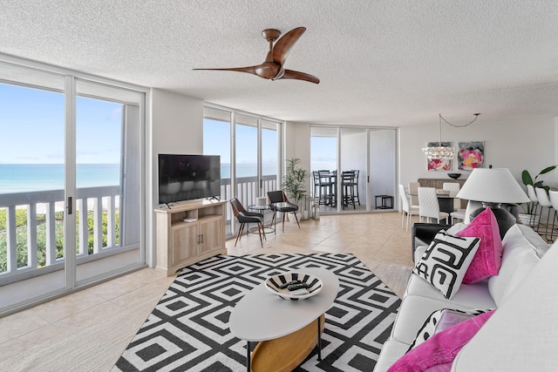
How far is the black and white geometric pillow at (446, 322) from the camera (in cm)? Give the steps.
Opposite edges: (407, 350), (491, 309)
Real size ≈ 37.6 cm
Size in pixels = √((491 - 407)² + (350 - 309)²) = 93 px
Focal length ≈ 310 px
Distance = focal length · real size / size in pixels = 310 · 37.6 / 93 = 125.3 cm
